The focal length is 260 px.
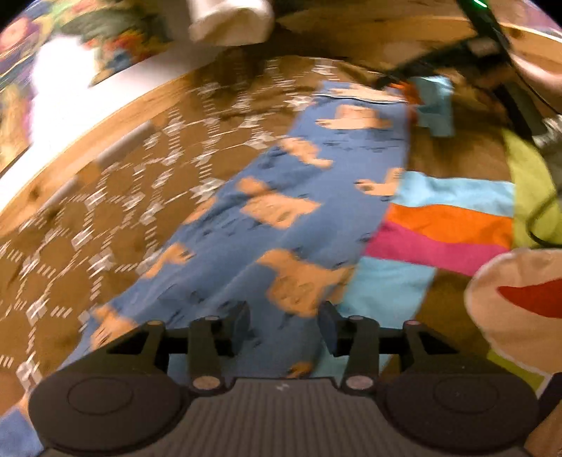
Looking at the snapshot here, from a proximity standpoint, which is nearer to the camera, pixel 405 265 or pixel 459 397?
pixel 459 397

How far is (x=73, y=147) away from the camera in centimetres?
32.7

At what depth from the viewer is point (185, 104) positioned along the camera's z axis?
0.407m

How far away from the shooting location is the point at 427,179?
225 millimetres

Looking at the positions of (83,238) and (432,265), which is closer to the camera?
(432,265)

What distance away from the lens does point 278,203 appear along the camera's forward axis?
0.252 m

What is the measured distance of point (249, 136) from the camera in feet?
1.016

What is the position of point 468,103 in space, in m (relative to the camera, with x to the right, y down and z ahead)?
(0.246, -0.186, 0.240)

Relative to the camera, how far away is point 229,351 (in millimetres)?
92

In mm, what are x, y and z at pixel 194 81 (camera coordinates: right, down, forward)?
(-194, -357, 467)

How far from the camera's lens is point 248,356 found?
0.163 metres

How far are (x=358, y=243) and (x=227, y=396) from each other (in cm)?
16.9

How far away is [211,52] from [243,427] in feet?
2.443

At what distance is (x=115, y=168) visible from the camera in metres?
0.367

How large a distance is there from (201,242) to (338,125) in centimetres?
22.3

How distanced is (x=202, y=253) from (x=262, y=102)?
0.266 m

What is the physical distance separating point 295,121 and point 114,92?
41.3cm

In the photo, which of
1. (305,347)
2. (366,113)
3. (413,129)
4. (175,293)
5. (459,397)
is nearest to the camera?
(459,397)

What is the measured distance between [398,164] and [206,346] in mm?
253

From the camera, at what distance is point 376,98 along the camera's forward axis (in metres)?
0.299

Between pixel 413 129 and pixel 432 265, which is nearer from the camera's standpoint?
pixel 432 265

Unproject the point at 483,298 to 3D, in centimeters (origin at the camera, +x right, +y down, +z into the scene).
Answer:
(13.3, 3.6, 13.1)

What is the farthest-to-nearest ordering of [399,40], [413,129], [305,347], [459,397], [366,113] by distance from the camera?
[399,40], [366,113], [413,129], [305,347], [459,397]
